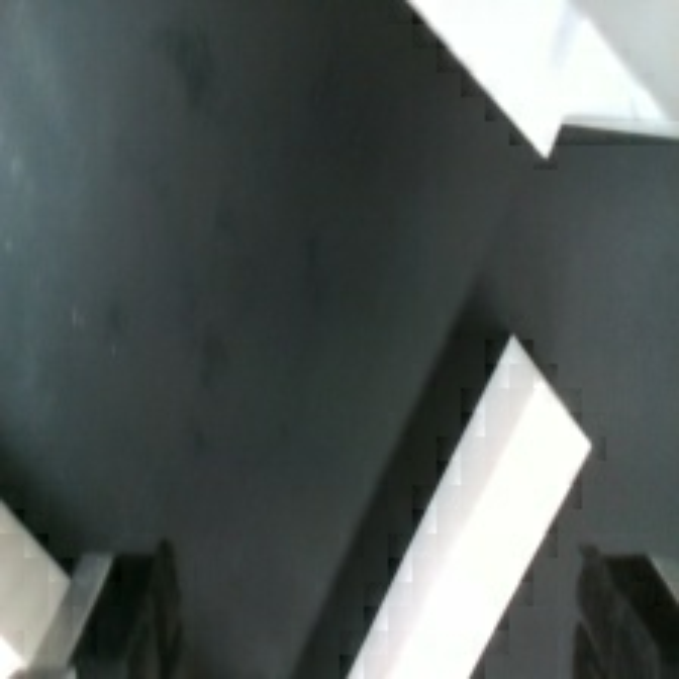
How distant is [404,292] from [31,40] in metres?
0.140

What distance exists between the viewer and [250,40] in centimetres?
16.5

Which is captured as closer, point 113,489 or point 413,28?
point 413,28

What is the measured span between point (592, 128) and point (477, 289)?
0.049 meters

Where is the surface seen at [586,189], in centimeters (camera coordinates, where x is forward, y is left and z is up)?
(16.8, -8.5, 2.9)

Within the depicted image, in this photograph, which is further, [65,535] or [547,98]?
[65,535]

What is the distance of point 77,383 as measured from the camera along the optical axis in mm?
185

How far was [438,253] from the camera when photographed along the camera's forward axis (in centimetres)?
17.3

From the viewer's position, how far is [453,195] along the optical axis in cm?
17.0

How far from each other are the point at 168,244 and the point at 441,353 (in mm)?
103

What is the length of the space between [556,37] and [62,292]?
0.598 ft

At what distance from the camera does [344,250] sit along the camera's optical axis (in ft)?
0.571

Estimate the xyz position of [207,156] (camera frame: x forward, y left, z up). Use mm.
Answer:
(171, 49, 36)

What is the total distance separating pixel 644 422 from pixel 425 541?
0.086 metres

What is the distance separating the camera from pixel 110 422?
186mm

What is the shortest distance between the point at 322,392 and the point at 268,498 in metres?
0.033

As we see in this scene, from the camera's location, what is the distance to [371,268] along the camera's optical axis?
0.573 feet

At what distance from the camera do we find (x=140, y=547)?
194 mm

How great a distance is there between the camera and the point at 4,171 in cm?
17.4

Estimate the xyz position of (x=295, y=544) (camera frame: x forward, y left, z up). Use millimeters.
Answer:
(191, 20, -47)
